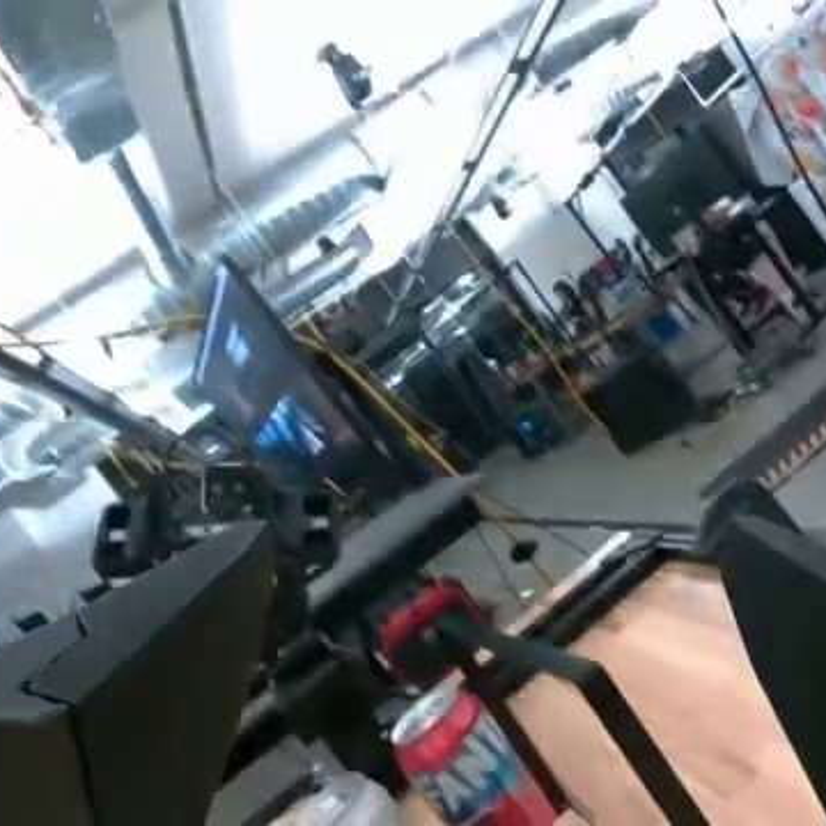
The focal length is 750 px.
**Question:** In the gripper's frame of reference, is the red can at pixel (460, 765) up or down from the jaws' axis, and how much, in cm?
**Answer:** down: 30.1 centimeters

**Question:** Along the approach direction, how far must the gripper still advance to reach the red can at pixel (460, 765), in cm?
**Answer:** 25.2 centimeters

